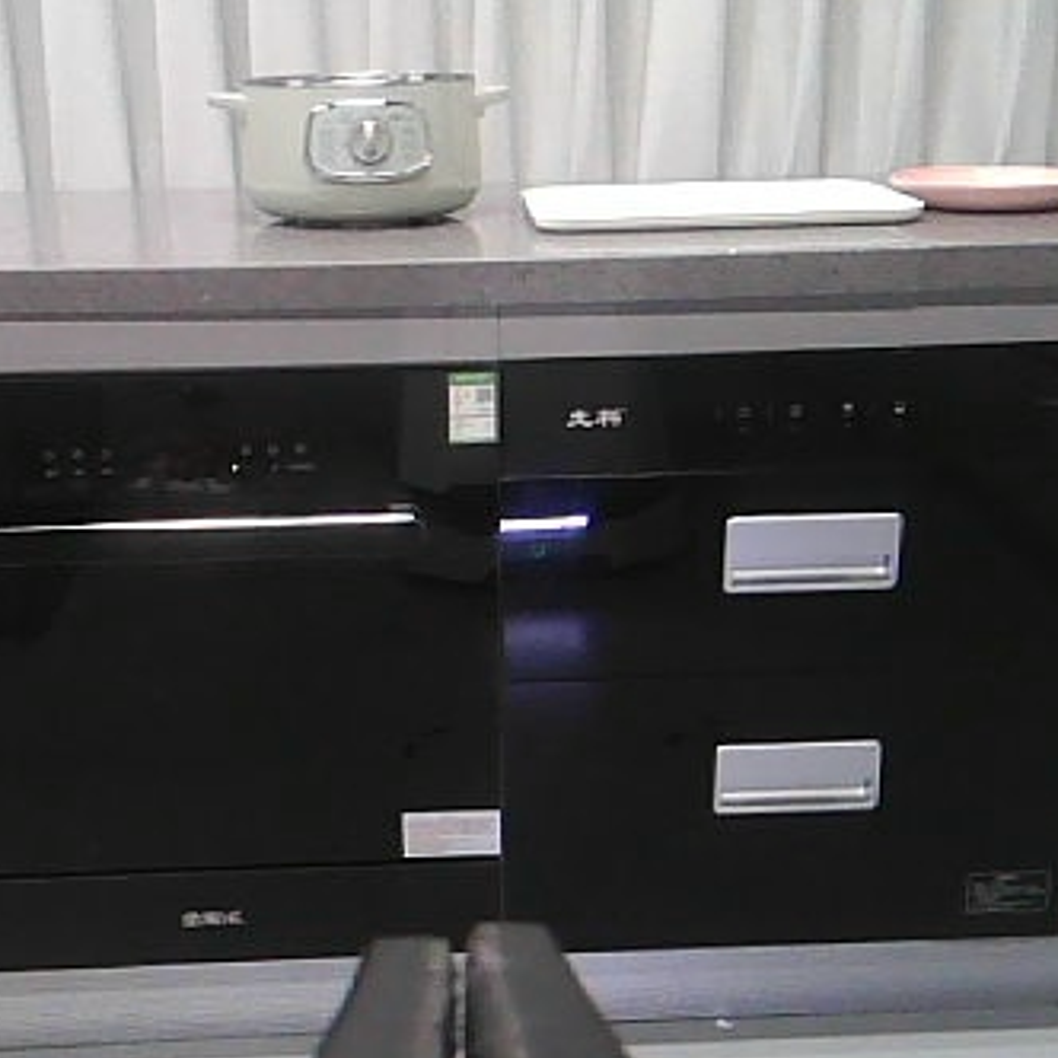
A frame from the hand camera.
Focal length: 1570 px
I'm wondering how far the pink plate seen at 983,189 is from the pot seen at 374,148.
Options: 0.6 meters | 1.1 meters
0.6 meters
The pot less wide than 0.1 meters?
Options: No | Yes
No
